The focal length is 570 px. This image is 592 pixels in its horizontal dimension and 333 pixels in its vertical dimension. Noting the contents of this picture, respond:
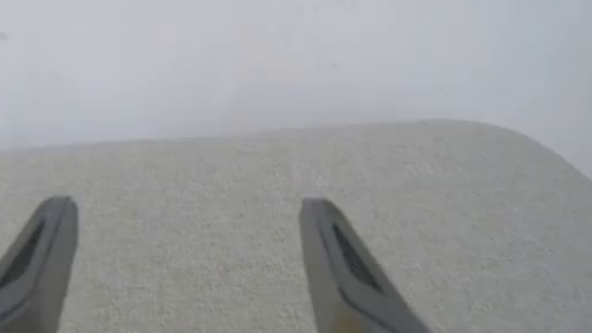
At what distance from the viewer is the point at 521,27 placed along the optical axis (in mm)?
591

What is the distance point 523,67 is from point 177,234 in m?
0.440

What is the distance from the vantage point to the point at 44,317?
79 mm

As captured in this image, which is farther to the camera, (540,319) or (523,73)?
(523,73)

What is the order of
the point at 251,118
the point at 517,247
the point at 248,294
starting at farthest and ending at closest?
the point at 251,118, the point at 517,247, the point at 248,294

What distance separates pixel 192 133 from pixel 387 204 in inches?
10.46

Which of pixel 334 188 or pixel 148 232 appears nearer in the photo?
pixel 148 232

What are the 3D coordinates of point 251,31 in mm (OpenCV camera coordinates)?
(-42, -125, 527)

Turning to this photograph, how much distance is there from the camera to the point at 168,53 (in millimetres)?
520

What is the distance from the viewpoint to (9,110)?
0.515 m

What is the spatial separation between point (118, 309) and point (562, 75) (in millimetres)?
537

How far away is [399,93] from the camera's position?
0.605m

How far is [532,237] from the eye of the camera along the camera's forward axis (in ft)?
1.187

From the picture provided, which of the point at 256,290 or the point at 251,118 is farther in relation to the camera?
the point at 251,118

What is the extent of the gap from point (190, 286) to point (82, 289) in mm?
55

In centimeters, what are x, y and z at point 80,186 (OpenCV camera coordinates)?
(-14.2, 1.3, 35.9)

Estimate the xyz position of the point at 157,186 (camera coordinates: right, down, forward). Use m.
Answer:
(-0.091, 0.013, 0.365)

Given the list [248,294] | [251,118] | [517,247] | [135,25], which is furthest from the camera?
[251,118]

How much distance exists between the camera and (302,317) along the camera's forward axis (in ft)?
0.930

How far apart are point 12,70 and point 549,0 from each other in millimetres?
511

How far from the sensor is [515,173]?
42.7cm

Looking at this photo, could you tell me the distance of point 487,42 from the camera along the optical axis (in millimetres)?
594

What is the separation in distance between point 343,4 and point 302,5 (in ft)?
0.126
